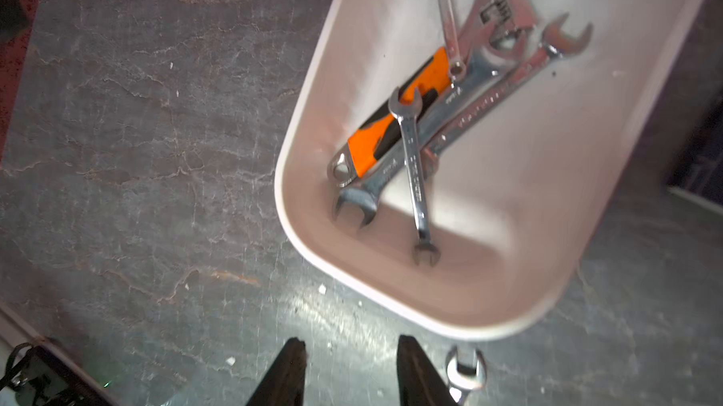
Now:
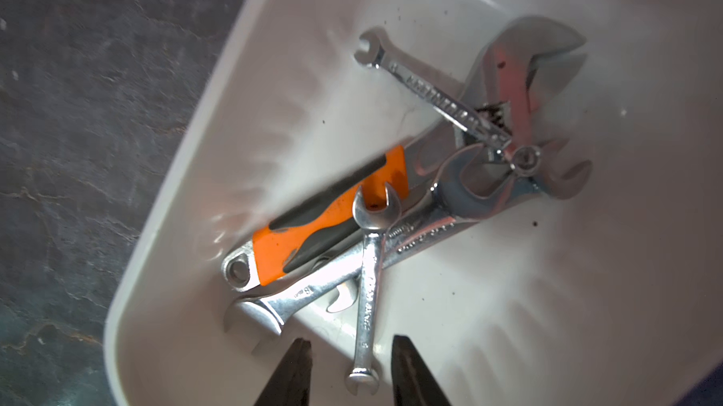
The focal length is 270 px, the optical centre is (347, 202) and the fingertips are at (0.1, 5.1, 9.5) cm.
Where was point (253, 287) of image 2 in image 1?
[352, 179]
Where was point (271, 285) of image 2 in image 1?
[365, 172]
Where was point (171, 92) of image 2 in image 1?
[279, 71]
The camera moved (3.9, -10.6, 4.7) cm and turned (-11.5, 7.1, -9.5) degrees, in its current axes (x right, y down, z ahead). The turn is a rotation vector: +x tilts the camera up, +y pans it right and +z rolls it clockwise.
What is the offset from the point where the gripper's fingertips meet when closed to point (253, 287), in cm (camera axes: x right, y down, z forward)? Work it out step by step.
Match in image 1: (352, 179)
Lens distortion: small
Corrected for the turn = (352, 179) rotated by (11.5, -7.1, 9.5) degrees = (327, 121)
Parallax in y = 121 - 287 = -166 px
Pixels from centre = 121 - 202 = -81 px
Depth = (focal length * move down - pixels from centre * move ahead) / parallax = (270 * (-10.6) - (-81) * 4.7) / (-166) = (-2862 - (-380.7)) / (-166) = -2481.3 / (-166) = 14.9 cm
Right of the camera ≈ -5.2 cm
Down from the camera ≈ 4.4 cm
From the fingertips = (right, down, depth) - fingertips = (-5.2, 4.4, 14.9) - (0.1, 5.1, 9.5) = (-5.3, -0.7, 5.4) cm
Would the fingertips close on that exact spot? no
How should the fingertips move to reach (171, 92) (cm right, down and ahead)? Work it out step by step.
Match in image 1: (279, 71)
Lens distortion: small
Corrected for the turn = (279, 71) rotated by (11.5, -7.1, 9.5) degrees = (262, -26)
Parallax in y = -26 - 92 = -118 px
Pixels from centre = -26 - 202 = -228 px
Depth = (focal length * move down - pixels from centre * move ahead) / parallax = (270 * (-10.6) - (-228) * 4.7) / (-118) = (-2862 - (-1071.6)) / (-118) = -1790.4 / (-118) = 15.2 cm
Right of the camera ≈ -9.9 cm
Down from the camera ≈ -5.8 cm
From the fingertips = (right, down, depth) - fingertips = (-9.9, -5.8, 15.2) - (0.1, 5.1, 9.5) = (-10.0, -10.9, 5.7) cm
Would the fingertips close on that exact spot? no
